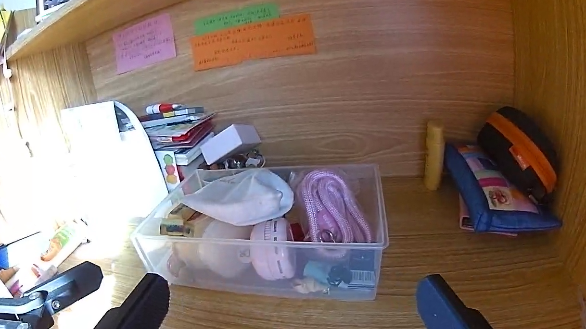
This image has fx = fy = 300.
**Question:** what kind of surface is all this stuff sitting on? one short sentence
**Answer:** It's sitting on a wood-grain desk or shelf.

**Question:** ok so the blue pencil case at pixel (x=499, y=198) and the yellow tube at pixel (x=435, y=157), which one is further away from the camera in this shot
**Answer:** The yellow tube

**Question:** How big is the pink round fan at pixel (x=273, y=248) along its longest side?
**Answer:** Approximately 0.056 meters

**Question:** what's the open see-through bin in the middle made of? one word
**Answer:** Plastic

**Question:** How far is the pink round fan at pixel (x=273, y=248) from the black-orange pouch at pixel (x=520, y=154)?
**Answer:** Approximately 0.288 meters

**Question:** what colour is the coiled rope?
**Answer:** light pink or lilac

